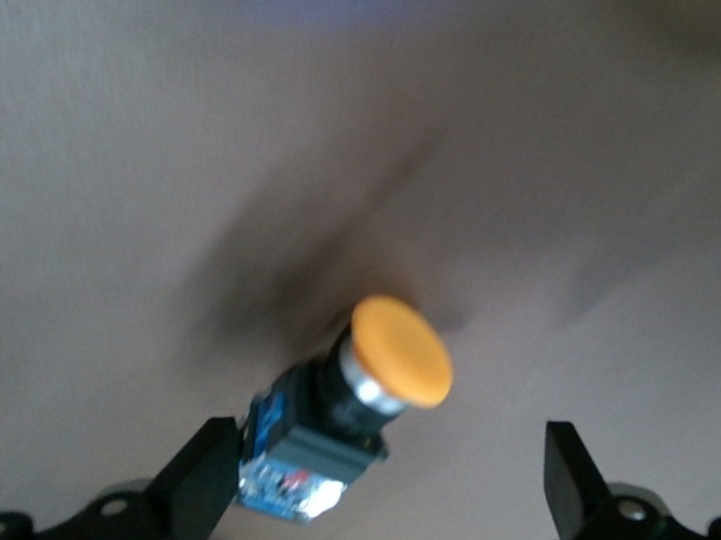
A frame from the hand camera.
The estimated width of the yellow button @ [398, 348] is 38mm.
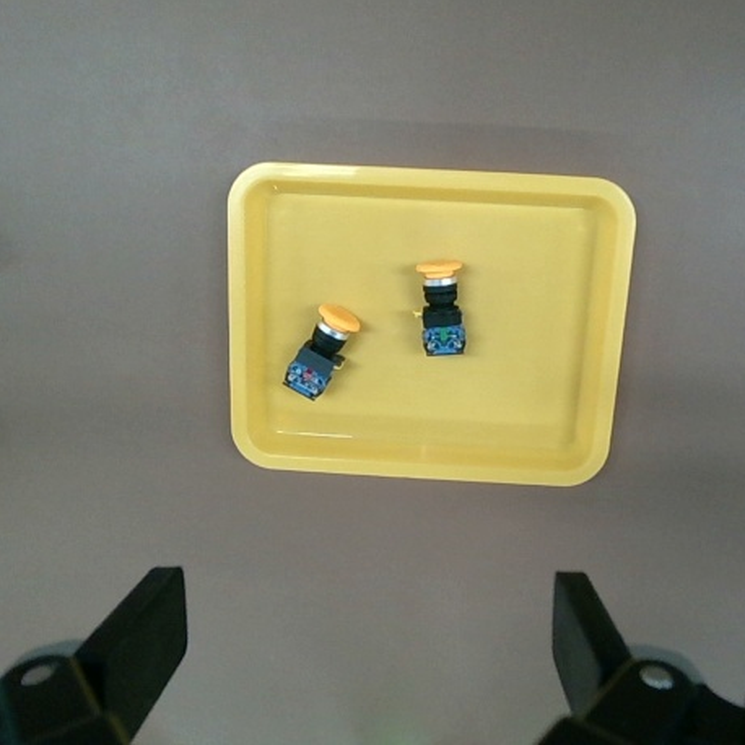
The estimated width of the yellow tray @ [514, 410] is 333mm.
